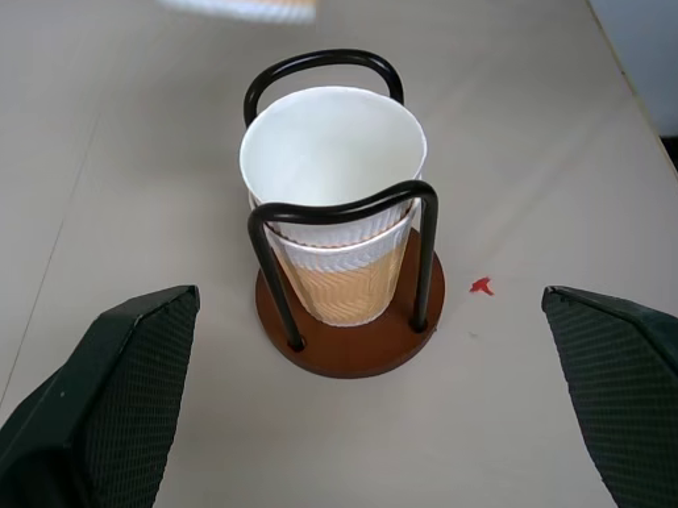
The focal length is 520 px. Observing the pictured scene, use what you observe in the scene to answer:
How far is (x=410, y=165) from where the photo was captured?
0.21m

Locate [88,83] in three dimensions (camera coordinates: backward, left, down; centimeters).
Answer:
(-41.0, 20.2, -13.8)

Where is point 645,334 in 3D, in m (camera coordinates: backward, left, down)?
(-0.075, -0.044, 0.012)

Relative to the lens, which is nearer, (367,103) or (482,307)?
(367,103)

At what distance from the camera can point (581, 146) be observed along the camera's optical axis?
1.107 feet

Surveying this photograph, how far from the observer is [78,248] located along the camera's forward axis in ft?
1.05

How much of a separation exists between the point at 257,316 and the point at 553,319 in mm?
202

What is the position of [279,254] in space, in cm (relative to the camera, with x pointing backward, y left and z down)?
(-21.7, 2.5, 0.0)

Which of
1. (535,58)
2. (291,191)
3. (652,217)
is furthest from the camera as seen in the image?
(535,58)

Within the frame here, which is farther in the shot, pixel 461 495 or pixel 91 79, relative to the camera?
pixel 91 79

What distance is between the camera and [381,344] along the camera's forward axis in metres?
0.26

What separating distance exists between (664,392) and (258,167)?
16.6 cm

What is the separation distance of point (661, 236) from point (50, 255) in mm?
366

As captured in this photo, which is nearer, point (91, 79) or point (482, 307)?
point (482, 307)

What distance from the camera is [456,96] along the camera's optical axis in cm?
36.9

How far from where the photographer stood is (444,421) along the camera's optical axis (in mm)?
249

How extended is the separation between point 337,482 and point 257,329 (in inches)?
3.52

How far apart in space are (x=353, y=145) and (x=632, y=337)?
0.17 meters

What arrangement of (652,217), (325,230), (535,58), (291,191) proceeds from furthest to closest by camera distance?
(535,58) → (652,217) → (291,191) → (325,230)

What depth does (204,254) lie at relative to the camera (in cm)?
31.0

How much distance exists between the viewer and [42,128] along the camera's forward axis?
1.269 ft

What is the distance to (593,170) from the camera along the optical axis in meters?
0.33
